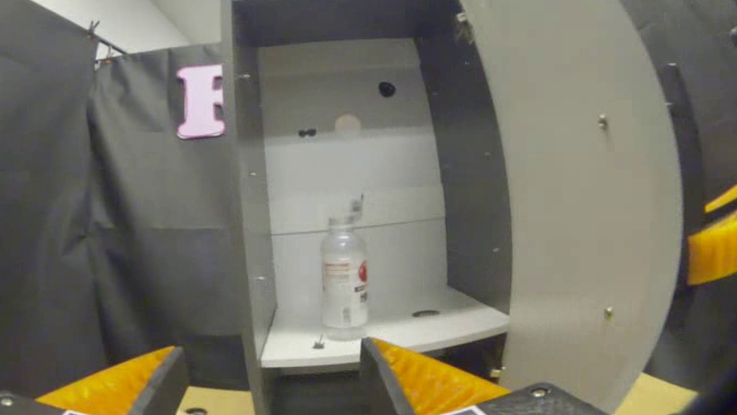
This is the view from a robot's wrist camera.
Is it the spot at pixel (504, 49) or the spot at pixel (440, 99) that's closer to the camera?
The spot at pixel (504, 49).
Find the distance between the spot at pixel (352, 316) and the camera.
9.6 inches.
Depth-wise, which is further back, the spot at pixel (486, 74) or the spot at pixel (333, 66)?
The spot at pixel (333, 66).
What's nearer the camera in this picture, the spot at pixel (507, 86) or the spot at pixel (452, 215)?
The spot at pixel (507, 86).
